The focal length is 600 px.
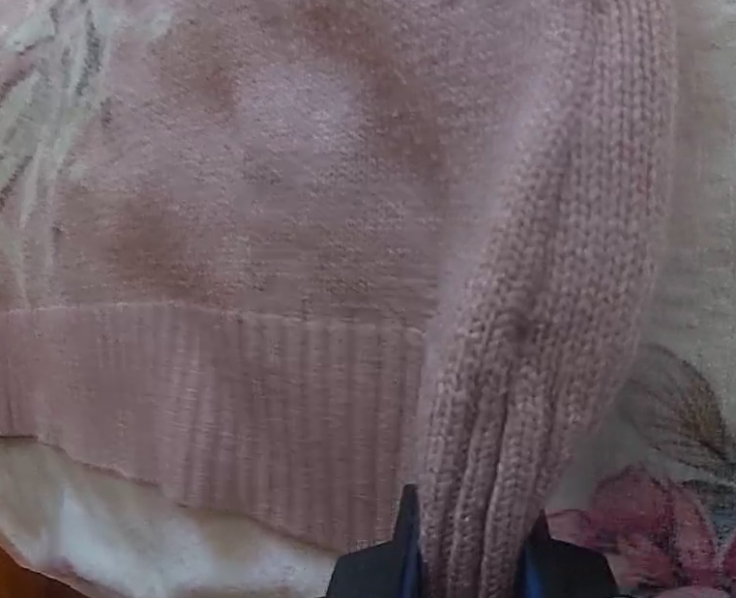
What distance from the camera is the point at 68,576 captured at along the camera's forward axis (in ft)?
1.015

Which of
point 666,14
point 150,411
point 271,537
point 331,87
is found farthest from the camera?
point 150,411

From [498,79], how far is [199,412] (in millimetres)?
147

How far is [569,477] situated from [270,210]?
10.7 cm

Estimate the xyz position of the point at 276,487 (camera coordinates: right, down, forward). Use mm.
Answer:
(-30, 59, 180)

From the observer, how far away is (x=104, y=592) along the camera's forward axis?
281mm

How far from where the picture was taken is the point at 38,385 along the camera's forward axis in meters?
0.286

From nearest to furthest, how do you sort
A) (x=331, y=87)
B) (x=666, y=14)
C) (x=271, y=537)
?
(x=666, y=14)
(x=331, y=87)
(x=271, y=537)

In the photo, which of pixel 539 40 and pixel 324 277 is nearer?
pixel 539 40

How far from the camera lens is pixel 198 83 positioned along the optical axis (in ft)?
0.605

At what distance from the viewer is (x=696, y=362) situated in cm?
8.7

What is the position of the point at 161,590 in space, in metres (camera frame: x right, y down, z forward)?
(-0.101, 0.130, 0.239)

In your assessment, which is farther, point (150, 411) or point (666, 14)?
point (150, 411)

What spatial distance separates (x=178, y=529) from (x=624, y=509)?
19.0cm

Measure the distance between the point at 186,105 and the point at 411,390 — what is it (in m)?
0.125

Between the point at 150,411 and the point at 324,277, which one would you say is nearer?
the point at 324,277

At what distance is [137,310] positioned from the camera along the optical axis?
217mm

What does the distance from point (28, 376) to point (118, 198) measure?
0.143 meters

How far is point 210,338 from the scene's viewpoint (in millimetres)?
189

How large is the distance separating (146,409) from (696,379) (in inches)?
7.78

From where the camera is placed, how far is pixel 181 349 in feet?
0.659

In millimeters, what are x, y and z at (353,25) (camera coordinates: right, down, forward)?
(-6, -68, 137)

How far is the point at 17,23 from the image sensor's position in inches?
11.81
